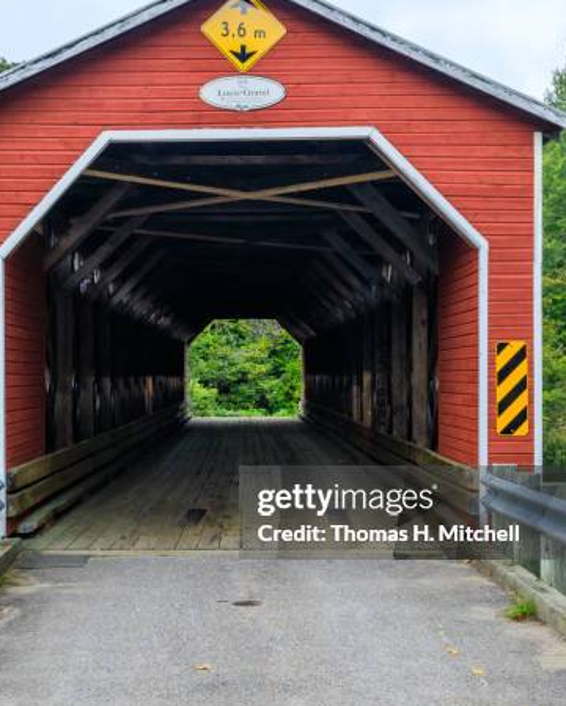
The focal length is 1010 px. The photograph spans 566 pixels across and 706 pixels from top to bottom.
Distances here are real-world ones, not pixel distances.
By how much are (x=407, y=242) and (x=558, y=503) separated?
4427 millimetres

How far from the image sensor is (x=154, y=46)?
8.44 meters

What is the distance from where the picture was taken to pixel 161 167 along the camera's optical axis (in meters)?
10.3

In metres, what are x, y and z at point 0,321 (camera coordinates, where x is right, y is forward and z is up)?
(-2.35, 8.29, 0.26)

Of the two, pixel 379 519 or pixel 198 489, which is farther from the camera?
pixel 198 489

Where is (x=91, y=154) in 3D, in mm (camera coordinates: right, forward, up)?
(-1603, 8386, 1663)

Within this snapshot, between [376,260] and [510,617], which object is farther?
[376,260]

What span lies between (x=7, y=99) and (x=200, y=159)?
6.35 ft

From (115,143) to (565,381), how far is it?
22320 mm

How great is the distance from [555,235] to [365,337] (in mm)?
24611

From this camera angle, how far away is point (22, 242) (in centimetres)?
894

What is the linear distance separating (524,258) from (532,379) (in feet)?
3.32

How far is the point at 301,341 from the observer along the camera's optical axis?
103ft

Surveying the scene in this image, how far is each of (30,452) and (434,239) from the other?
4578mm

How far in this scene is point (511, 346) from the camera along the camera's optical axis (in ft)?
27.5

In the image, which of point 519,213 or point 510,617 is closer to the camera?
point 510,617

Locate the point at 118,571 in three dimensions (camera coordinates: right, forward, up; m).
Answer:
(-1.21, 7.35, -1.61)

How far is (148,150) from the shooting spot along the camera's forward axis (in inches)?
391

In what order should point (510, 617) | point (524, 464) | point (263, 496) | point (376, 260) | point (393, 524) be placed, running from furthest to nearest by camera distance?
point (376, 260)
point (263, 496)
point (393, 524)
point (524, 464)
point (510, 617)

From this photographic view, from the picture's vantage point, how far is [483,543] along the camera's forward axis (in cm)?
775

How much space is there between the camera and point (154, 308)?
20.9 meters

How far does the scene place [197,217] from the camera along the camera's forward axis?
42.1 feet

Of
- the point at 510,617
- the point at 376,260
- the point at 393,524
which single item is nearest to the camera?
the point at 510,617
